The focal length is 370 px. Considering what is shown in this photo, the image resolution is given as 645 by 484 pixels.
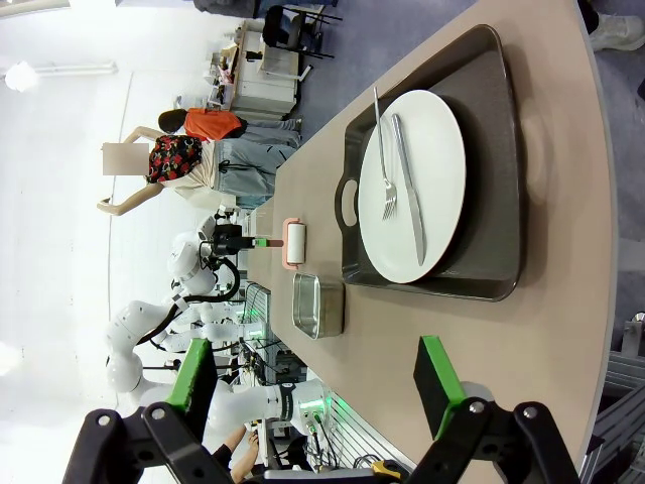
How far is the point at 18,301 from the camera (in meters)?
3.806

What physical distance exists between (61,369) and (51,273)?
1.373 meters

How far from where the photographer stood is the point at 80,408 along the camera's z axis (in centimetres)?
412.9

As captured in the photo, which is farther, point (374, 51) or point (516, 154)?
point (374, 51)

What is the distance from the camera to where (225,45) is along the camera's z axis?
4590 mm

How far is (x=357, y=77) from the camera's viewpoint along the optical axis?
9.141 ft

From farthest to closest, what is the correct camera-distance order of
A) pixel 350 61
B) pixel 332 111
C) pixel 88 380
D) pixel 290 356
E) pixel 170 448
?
pixel 88 380
pixel 332 111
pixel 350 61
pixel 290 356
pixel 170 448

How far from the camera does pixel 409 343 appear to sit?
19.11 inches

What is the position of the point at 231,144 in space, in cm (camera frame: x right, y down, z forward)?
(-51.4, -58.1, 194.1)

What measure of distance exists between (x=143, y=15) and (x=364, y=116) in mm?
4853

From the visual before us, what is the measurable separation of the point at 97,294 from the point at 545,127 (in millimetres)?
5353

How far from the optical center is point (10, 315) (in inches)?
146.64

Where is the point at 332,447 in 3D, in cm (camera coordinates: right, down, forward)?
(2.8, 64.5, 107.2)

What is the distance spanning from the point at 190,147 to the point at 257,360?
1403 mm

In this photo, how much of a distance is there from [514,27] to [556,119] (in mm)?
126

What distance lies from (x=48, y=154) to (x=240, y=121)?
114.69 inches

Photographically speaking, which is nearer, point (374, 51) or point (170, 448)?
point (170, 448)

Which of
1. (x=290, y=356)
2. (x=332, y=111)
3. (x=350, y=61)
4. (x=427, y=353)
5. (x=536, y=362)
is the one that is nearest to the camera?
(x=427, y=353)

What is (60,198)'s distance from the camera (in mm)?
4135

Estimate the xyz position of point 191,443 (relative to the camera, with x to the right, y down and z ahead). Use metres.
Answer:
(-0.035, 0.052, 0.083)

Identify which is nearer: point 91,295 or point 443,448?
point 443,448

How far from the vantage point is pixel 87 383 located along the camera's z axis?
13.906ft

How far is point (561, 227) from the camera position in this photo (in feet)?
0.885
